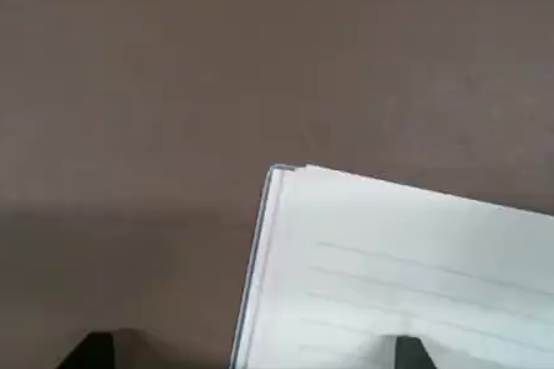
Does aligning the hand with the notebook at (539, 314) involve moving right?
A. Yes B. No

A.

